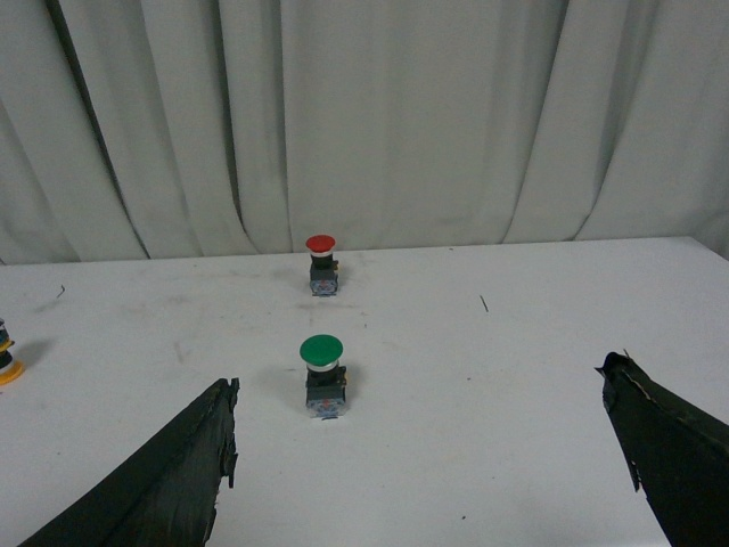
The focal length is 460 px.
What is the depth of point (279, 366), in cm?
49.8
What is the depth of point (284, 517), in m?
0.35
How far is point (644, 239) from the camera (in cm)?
73.2
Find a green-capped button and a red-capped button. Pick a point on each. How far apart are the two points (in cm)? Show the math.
Green-capped button: at (320, 350), depth ≈ 40.7 cm
Red-capped button: at (320, 244), depth ≈ 58.2 cm
Difference in the image plane ≈ 11.0 cm
Depth difference = 58.2 − 40.7 = 17.5 cm
Distance = √(difference in the image plane² + depth difference²) = √(11.0² + 17.5²) = 20.7 cm
